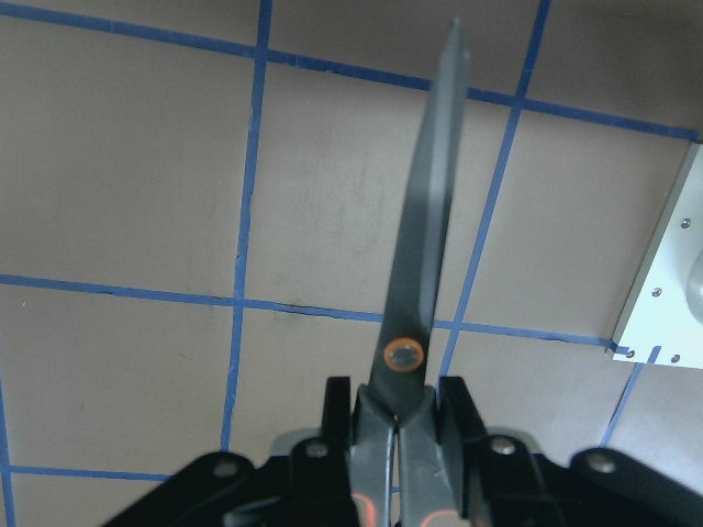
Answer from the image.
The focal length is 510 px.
distance from camera to the scissors at (424,242) in inches? Number only. Answer: 5
Can you tell me whether the point at (256,488) or the point at (579,105) is closer to the camera? Answer: point at (256,488)
What distance separates the point at (501,168) from the camera in inches? Number only. Answer: 19
What is the distance between the camera and the point at (278,126) in inches? Number only. Answer: 18
Measure how far the scissors at (424,242) and the point at (545,23) are from each other. Report lengths in inches. Number only. Answer: 16
How far does the point at (545,23) lie from the point of view of this shot in inches? Number only. Answer: 18
